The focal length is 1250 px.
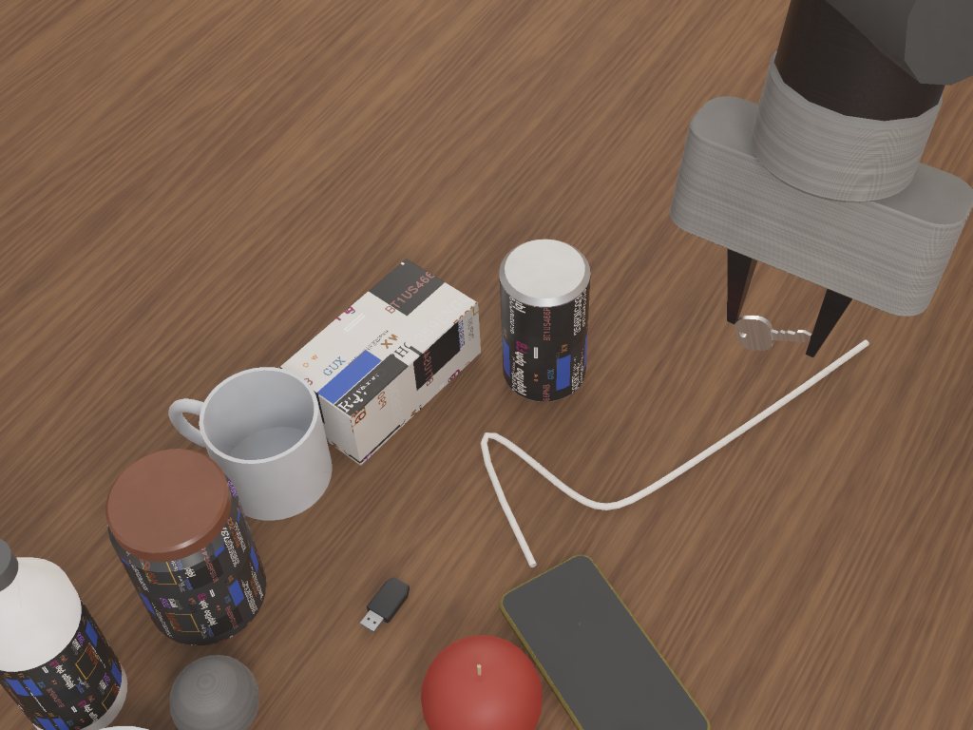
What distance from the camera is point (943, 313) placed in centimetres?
102.4

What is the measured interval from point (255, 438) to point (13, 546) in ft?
0.624

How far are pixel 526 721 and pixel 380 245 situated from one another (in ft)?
1.545

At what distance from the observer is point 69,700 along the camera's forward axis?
2.566ft

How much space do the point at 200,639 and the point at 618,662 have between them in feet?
0.927

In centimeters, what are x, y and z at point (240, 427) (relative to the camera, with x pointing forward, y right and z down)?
(95.3, -18.7, 4.7)

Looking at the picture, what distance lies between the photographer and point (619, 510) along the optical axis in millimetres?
919

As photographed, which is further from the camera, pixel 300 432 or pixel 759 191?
pixel 300 432

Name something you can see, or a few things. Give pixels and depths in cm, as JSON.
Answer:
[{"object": "mug", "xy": [262, 431], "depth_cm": 96.9}]

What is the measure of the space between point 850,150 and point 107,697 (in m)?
0.584

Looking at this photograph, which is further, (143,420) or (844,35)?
(143,420)

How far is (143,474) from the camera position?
0.797 metres

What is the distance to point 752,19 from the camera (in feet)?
4.167

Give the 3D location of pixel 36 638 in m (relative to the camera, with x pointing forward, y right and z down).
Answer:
(0.726, -0.261, 0.158)

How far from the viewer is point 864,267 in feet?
1.805

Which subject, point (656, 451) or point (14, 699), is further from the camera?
point (656, 451)

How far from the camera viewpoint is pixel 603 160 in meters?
1.150

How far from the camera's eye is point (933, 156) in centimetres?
113.8
